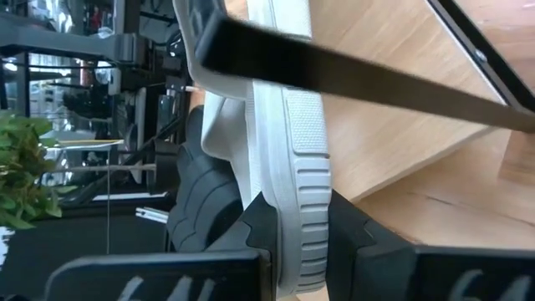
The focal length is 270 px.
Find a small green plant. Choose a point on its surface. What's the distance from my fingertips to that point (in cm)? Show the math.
Where the fingertips would meet: at (298, 196), depth ≈ 10.9 cm
Small green plant: at (28, 199), depth ≈ 43.8 cm
Forward = object depth - fingertip depth = 43.8 - 10.9 = 32.9 cm
Right of the fingertips ≈ -41.0 cm
Down from the fingertips ≈ 6.1 cm
Total distance = sqrt(forward^2 + right^2 + down^2) = sqrt(32.9^2 + (-41.0)^2 + 6.1^2) = 52.9 cm
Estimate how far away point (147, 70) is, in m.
0.623
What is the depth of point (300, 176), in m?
0.085
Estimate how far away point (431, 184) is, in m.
0.188
